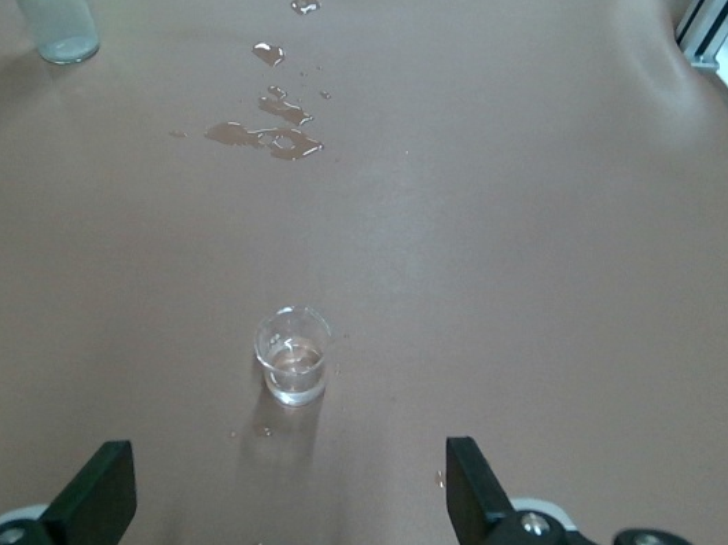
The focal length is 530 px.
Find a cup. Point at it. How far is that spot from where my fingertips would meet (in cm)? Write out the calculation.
Where the fingertips would meet: pixel (292, 445), depth ≈ 16.4 cm
Cup: pixel (291, 339), depth ≈ 41.2 cm
Ahead = object depth - fingertip depth = 41.2 - 16.4 = 24.8 cm
Right of the fingertips ≈ -1.7 cm
Down from the fingertips ≈ 0.8 cm
Total distance = √(ahead² + right² + down²) = √(24.8² + (-1.7)² + 0.8²) = 24.9 cm
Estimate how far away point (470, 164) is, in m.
0.537
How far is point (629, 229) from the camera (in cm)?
48.3
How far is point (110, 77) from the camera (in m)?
0.625
